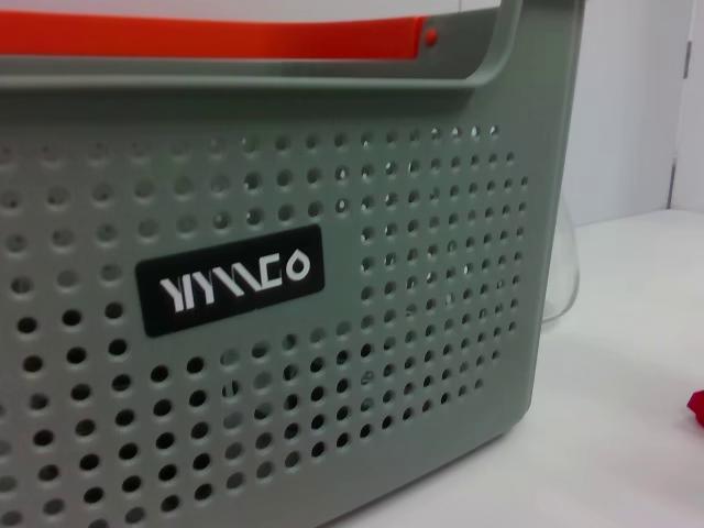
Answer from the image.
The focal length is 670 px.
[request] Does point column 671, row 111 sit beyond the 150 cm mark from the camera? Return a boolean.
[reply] false
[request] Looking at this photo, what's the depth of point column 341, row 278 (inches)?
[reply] about 8.5 in
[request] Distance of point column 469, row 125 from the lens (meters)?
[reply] about 0.237 m
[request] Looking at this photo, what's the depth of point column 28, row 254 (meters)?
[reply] about 0.160 m
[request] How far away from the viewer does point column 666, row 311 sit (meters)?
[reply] about 0.489 m
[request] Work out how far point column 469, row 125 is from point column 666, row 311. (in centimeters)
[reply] about 32.5 cm
